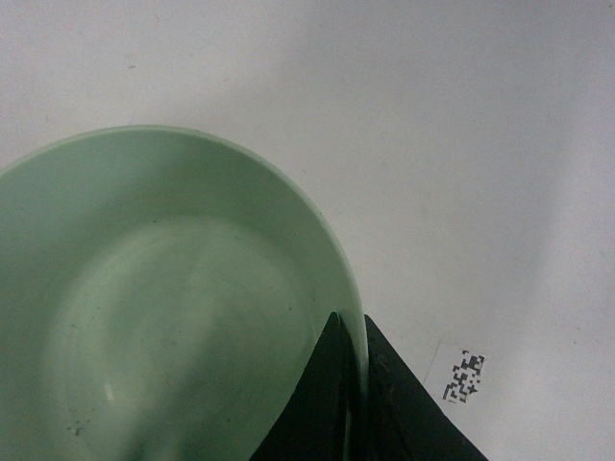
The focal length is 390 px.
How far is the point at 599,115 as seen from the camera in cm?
16.4

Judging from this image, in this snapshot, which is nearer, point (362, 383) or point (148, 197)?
point (362, 383)

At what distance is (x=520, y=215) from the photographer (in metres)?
0.15

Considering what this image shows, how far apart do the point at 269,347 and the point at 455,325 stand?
7.1 centimetres

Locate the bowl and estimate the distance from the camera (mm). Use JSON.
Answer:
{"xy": [164, 307], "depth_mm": 126}

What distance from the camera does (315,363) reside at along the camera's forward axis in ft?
0.25

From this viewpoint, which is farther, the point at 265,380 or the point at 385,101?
the point at 385,101

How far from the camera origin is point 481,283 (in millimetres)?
143

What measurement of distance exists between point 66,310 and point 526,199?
6.75 inches

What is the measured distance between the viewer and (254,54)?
165mm

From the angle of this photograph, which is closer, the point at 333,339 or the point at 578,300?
the point at 333,339

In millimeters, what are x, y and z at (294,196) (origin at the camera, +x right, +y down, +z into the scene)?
(-5, -10, 95)

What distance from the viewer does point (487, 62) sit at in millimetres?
170

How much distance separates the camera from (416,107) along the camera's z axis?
162 mm

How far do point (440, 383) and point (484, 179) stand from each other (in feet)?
0.27

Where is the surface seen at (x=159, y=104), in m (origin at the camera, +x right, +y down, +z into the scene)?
(-0.064, -0.055, 0.157)

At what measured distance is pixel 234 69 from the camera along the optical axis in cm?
16.2

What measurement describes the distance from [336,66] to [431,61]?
0.138ft
